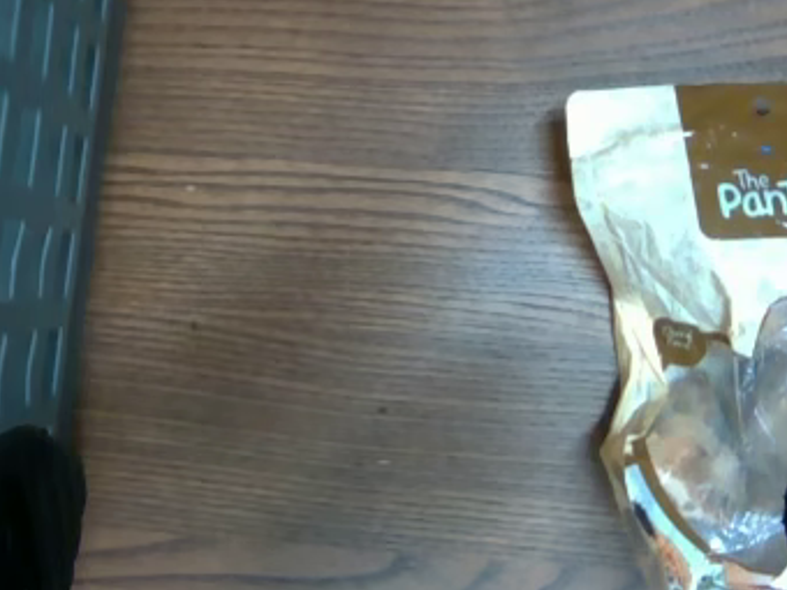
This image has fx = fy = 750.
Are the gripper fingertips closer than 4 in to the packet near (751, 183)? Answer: nope
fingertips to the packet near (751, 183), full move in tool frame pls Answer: 4.9 in to the right, 1.8 in down, 7.6 in forward
